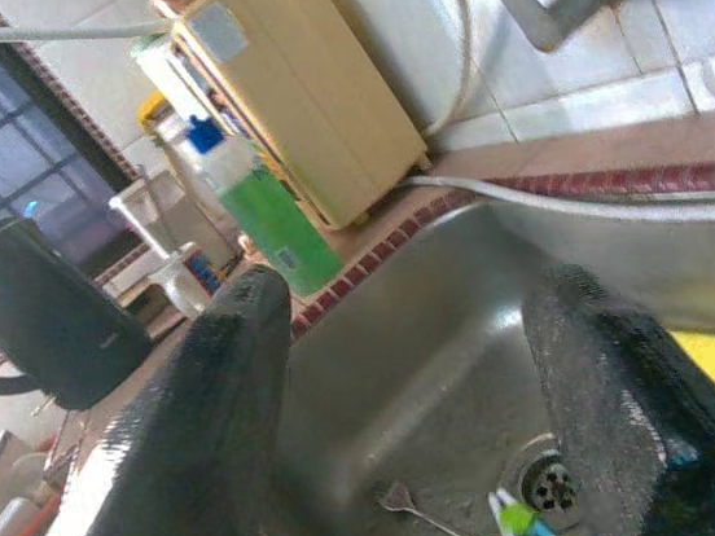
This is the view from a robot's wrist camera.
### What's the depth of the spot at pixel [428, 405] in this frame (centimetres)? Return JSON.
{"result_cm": 52.6}

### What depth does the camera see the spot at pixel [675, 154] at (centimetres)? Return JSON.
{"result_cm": 33.0}

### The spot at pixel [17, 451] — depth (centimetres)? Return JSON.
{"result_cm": 93.9}

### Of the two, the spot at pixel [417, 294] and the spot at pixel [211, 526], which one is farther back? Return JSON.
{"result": "spot at pixel [417, 294]"}

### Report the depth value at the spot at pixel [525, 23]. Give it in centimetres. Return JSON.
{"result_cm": 32.7}

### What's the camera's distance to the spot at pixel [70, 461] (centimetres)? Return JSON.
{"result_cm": 60.0}

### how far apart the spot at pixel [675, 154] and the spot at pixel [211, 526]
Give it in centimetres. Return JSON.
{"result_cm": 36.4}

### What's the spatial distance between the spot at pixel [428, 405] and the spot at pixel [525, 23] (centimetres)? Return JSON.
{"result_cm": 35.9}

